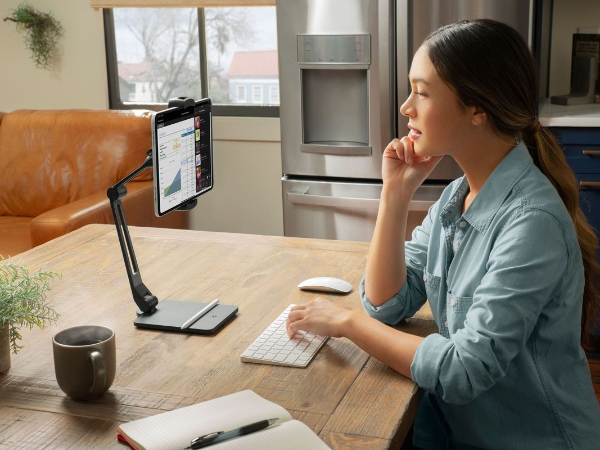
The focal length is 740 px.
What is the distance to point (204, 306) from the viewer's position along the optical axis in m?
1.49

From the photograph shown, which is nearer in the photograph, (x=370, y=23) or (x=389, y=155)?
(x=389, y=155)

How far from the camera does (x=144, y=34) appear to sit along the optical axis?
4093mm

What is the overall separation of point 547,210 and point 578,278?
0.13 m

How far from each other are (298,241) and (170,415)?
36.9 inches

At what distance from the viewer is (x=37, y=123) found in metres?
3.66

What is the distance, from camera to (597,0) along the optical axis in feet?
11.0

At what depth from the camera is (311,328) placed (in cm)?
133

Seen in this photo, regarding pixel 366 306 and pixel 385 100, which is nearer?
pixel 366 306

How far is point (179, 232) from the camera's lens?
6.72ft

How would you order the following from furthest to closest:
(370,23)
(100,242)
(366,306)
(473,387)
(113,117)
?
1. (113,117)
2. (370,23)
3. (100,242)
4. (366,306)
5. (473,387)

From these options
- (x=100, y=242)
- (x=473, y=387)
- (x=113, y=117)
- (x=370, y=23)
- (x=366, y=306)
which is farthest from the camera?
(x=113, y=117)

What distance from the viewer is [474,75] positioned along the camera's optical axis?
4.01 feet

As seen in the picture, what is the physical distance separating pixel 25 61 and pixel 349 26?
221cm

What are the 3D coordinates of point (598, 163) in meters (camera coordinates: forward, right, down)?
(2.83, 1.15, -0.24)

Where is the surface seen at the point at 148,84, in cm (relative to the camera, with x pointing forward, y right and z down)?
(414, -85, -79)

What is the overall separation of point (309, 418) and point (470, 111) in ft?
1.89

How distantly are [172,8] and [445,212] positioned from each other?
120 inches

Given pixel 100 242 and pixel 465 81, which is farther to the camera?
pixel 100 242

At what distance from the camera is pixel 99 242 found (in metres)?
1.97

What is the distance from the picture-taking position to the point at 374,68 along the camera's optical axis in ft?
9.59

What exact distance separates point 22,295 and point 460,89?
808mm

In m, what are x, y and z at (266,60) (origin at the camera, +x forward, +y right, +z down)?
(3.92, -0.18, -0.88)
